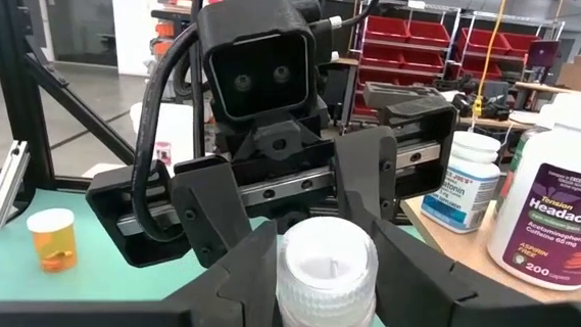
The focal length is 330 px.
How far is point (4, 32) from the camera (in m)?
0.443
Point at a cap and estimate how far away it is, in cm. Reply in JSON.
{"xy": [325, 267], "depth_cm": 9.6}
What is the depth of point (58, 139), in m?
2.954
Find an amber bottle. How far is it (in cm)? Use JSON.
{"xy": [49, 241], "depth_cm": 38.5}
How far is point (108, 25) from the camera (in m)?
4.704
